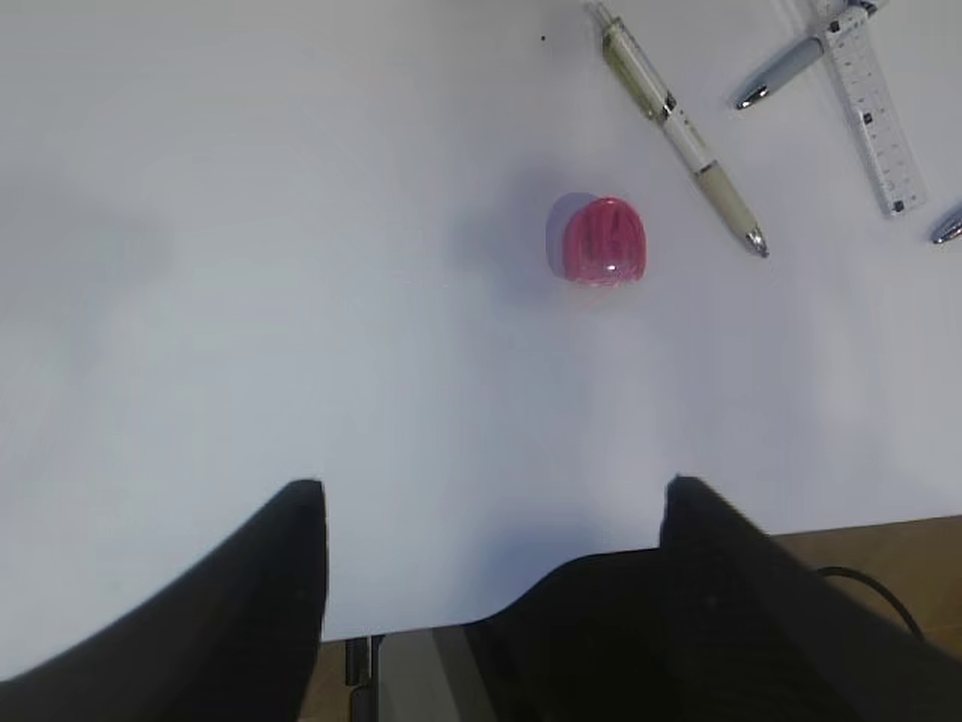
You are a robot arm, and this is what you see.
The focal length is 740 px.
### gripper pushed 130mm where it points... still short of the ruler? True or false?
true

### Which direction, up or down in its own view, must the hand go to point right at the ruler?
up

